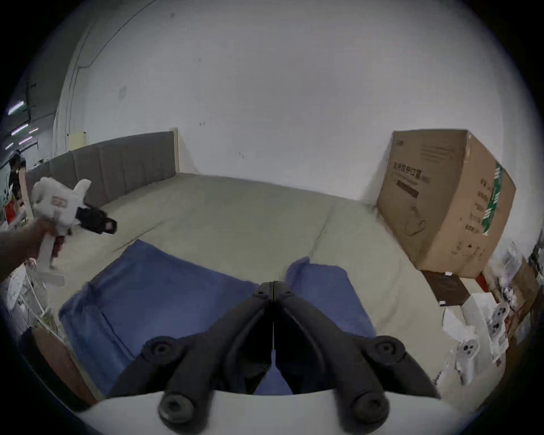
How far off is the point at [227, 321] from whoever took this picture? (Unit: inches) About 2.5in
Is it the point at [210, 144] or the point at [200, 292] that's closer to the camera? The point at [200, 292]
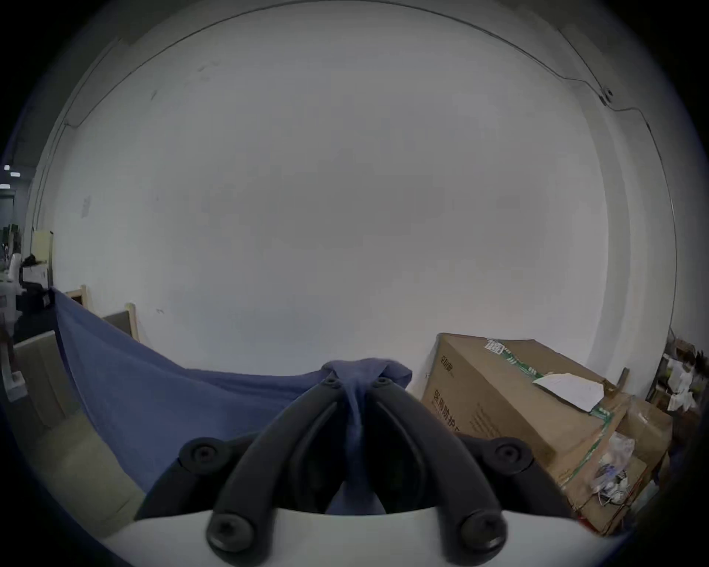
How far off is the point at [356, 278] from whoever took this picture? (Unit: inches) About 28.4in
Is it the point at [304, 162] or the point at [500, 392] that's closer to the camera? The point at [500, 392]
